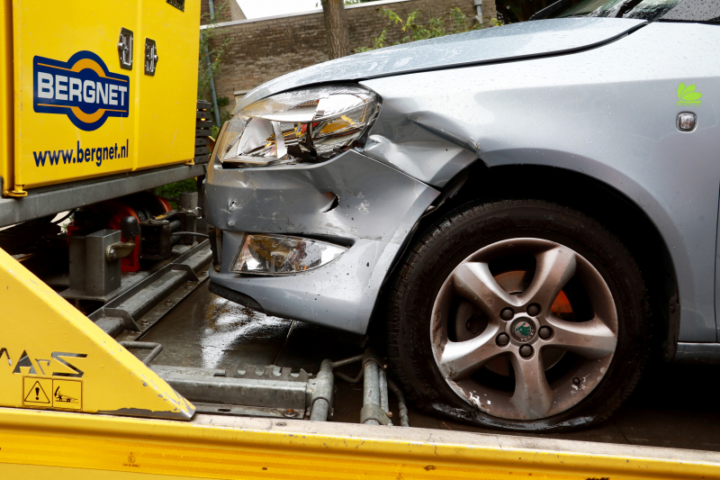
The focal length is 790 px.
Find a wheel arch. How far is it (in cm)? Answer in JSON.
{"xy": [589, 203], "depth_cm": 183.9}
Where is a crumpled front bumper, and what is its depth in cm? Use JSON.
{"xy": [308, 215], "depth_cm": 181.0}
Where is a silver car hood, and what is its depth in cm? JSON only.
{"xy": [459, 50], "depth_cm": 183.0}
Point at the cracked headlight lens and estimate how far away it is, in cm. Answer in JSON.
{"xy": [298, 127], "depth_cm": 182.0}
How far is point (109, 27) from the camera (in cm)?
224.5
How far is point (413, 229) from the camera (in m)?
1.765
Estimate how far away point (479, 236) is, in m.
1.773
